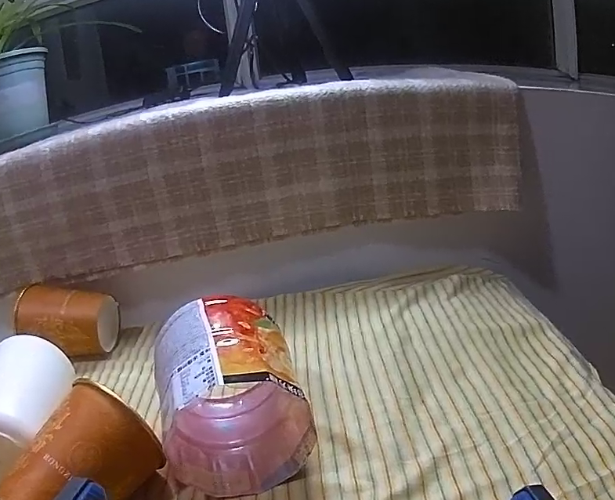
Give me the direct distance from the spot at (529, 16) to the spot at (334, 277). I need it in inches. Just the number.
46.5

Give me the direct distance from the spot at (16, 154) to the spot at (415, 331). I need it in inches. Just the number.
15.4

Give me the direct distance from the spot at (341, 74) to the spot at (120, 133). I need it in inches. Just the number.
8.5

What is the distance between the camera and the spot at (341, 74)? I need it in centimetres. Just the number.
45.8

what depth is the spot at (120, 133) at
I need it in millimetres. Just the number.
396

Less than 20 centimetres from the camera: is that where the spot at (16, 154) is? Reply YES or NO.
NO

